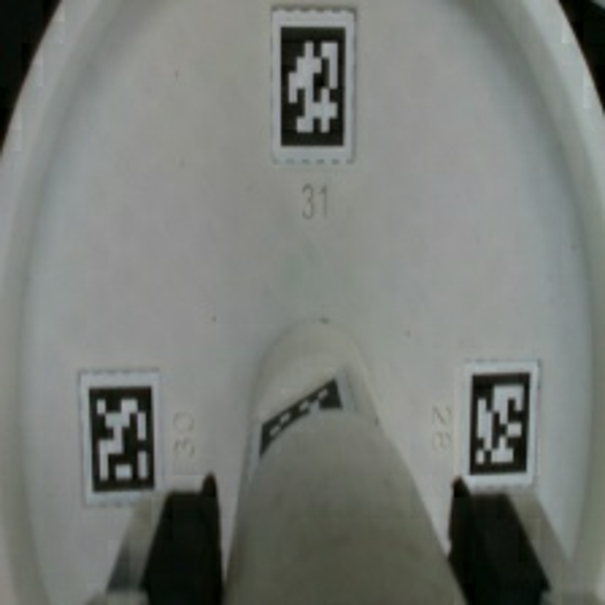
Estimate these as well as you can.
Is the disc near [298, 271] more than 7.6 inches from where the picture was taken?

no

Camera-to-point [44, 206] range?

5.2 inches

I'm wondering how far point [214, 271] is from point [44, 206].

2.1 inches

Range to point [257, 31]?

5.2 inches

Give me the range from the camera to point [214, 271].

5.5 inches

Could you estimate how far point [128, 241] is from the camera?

5.4 inches

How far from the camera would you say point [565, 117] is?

5.3 inches

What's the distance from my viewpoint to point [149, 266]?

5.4 inches

